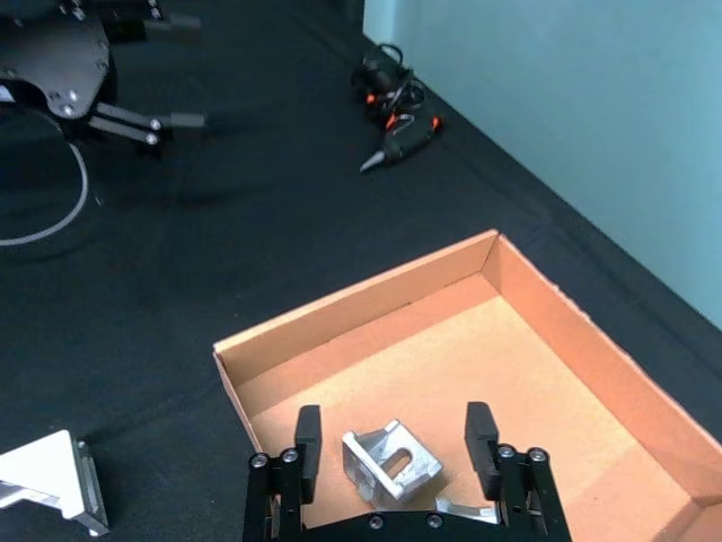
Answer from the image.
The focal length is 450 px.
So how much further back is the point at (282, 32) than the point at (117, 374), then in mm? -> Measured from the camera, the point at (282, 32) sits behind the point at (117, 374) by 305 millimeters.
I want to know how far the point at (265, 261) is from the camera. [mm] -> The distance from the camera to the point at (265, 261) is 317 millimeters.
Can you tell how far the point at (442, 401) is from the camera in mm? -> The point at (442, 401) lies at roughly 263 millimeters from the camera.
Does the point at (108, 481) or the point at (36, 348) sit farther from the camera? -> Of the point at (108, 481) and the point at (36, 348), the one sitting further away is the point at (36, 348).
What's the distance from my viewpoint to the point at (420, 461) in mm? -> The camera is separated from the point at (420, 461) by 233 millimeters.
